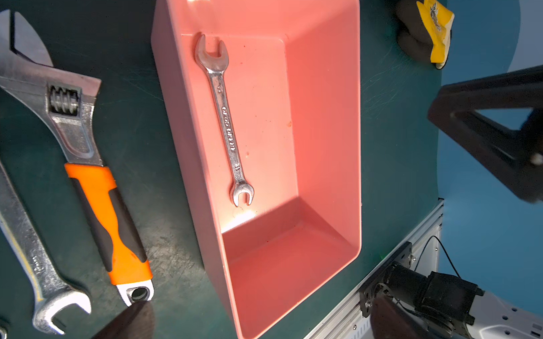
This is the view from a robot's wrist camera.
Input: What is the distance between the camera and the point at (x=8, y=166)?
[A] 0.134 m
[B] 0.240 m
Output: [A]
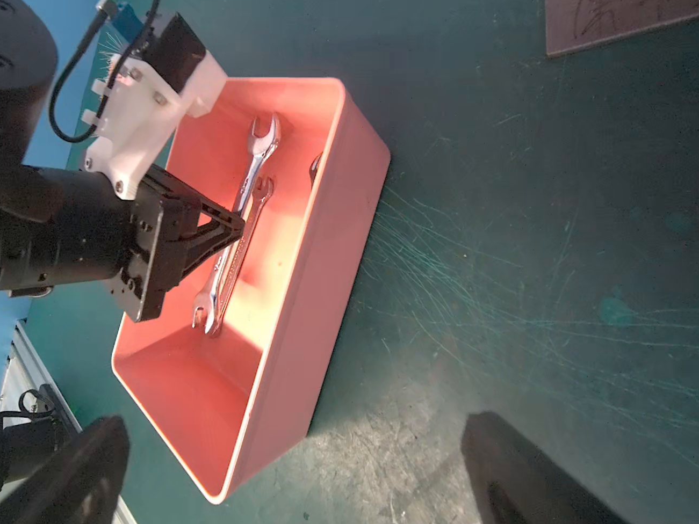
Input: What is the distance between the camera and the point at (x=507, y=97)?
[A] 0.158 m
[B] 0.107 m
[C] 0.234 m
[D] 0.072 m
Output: [C]
